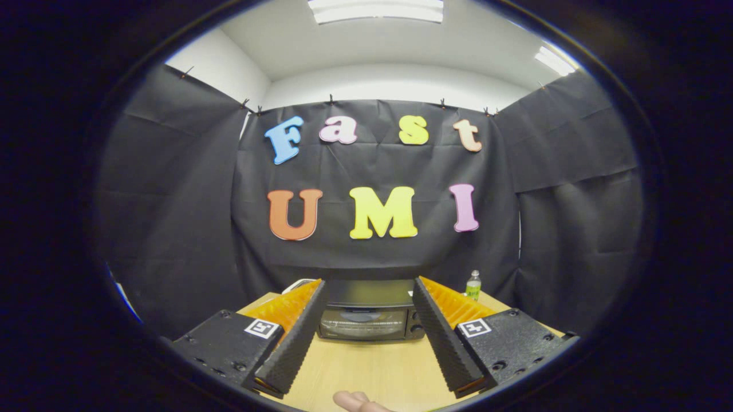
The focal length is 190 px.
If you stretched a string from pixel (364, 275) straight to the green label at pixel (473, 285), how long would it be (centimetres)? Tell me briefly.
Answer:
Around 51.5 cm, point to point.
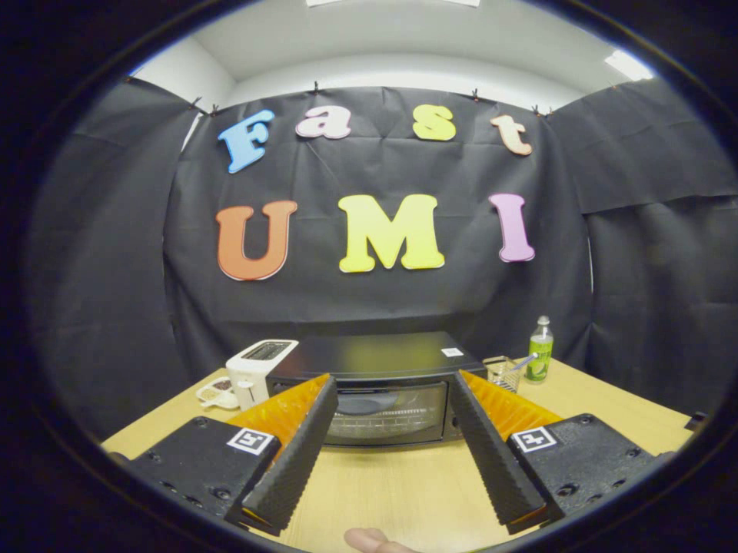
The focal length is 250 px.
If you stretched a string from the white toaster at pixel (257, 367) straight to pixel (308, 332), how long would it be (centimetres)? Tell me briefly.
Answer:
Around 37.8 cm, point to point.
